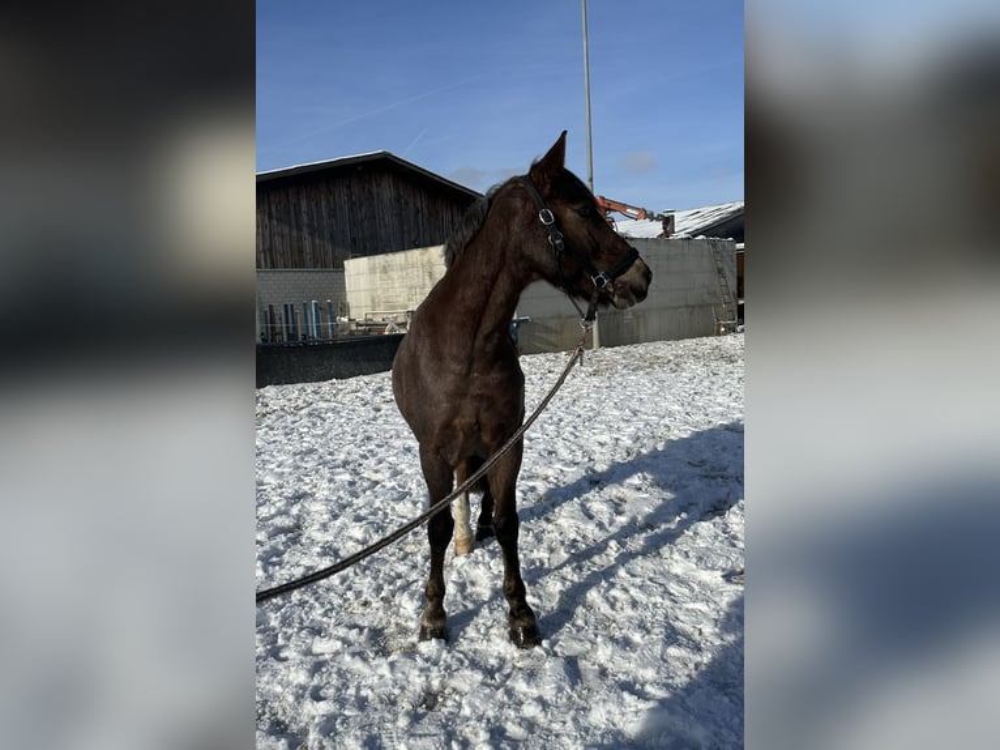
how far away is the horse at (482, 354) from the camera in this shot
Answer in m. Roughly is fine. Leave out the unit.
2.5
